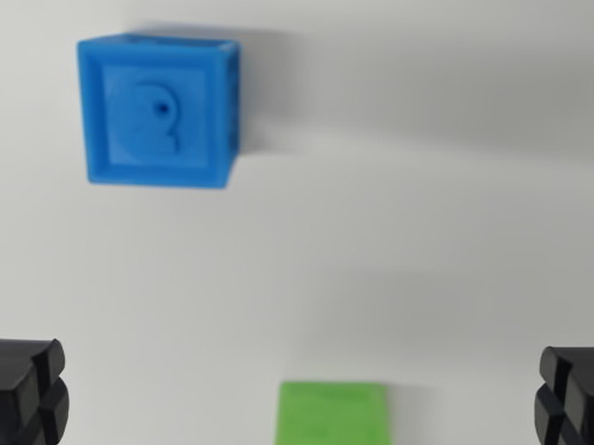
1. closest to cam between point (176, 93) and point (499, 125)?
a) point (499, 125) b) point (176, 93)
b
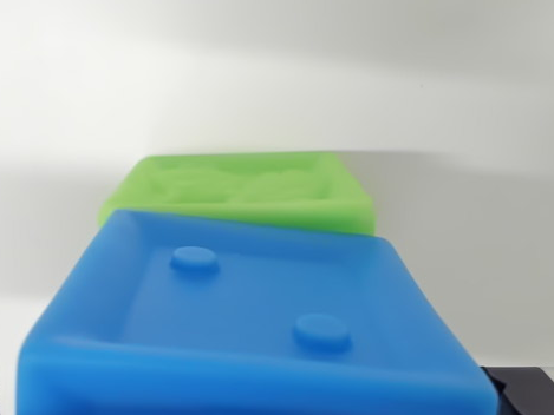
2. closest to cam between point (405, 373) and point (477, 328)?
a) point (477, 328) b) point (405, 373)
b
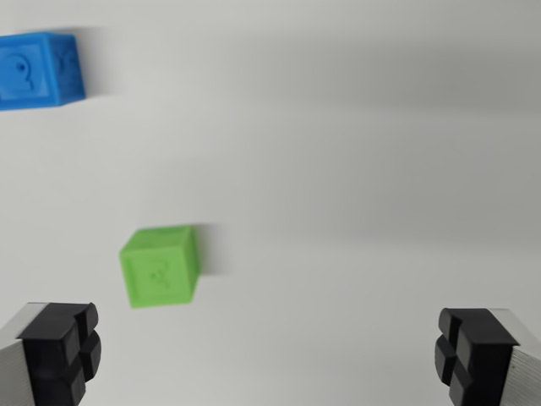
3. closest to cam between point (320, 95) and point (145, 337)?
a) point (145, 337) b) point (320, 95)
b
